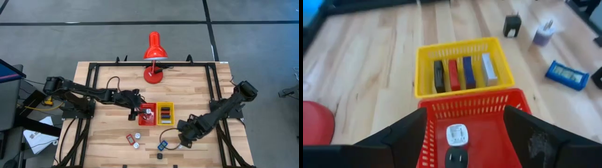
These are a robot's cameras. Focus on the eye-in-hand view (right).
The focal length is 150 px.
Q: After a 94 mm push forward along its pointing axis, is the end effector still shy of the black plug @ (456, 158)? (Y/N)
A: N
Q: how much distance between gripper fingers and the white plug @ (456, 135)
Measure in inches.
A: 4.4 in
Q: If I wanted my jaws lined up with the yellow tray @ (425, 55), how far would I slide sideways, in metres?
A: Left by 0.065 m
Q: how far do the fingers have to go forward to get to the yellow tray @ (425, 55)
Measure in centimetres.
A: 20.1 cm
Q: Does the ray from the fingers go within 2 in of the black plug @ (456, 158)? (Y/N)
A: N
